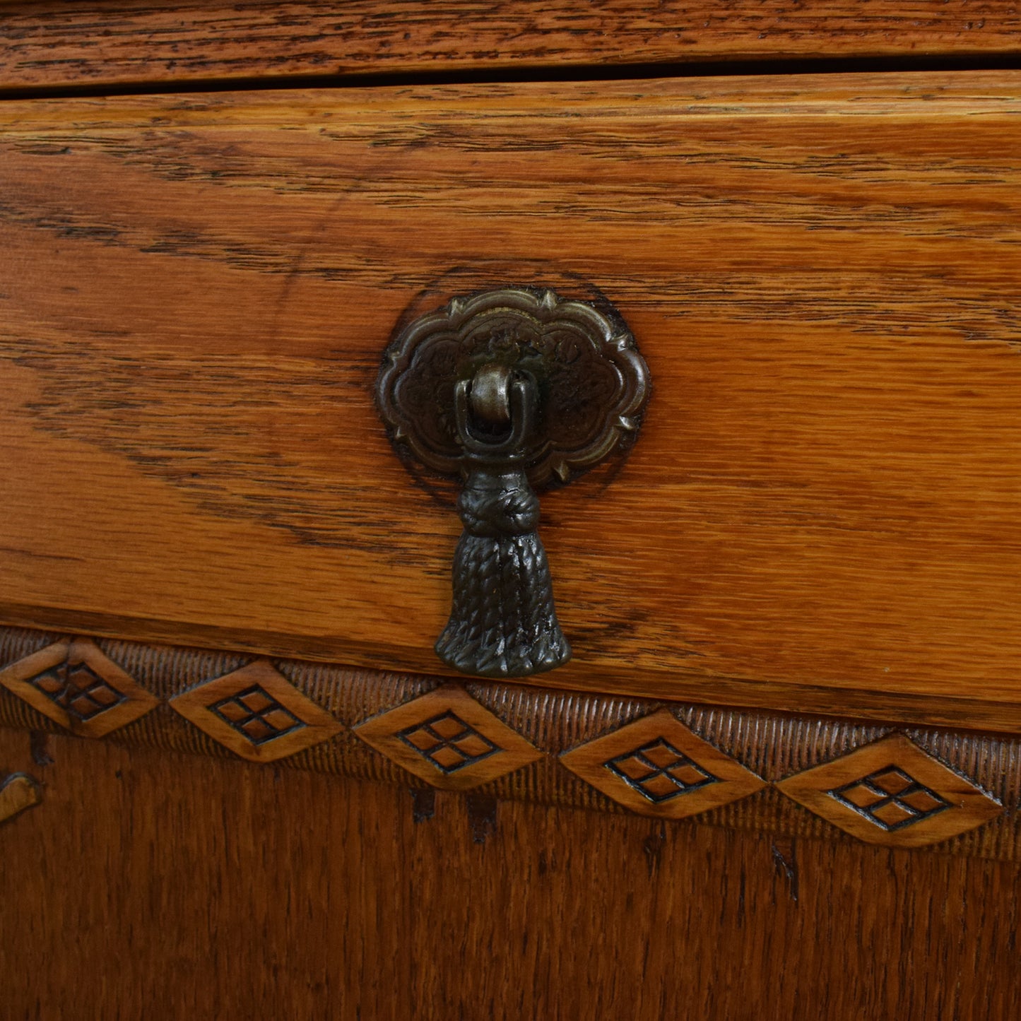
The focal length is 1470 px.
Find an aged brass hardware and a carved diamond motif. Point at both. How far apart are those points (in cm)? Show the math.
Aged brass hardware: at (509, 444), depth ≈ 23.3 cm
Carved diamond motif: at (892, 795), depth ≈ 24.3 cm
Offset across the image ≈ 8.6 cm
Depth offset = 24.3 − 23.3 = 1.0 cm
Total distance = √(offset across the image² + depth offset²) = √(8.6² + 1.0²) = 8.7 cm
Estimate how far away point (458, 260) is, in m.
0.240
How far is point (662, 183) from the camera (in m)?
0.228
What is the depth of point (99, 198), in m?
0.253
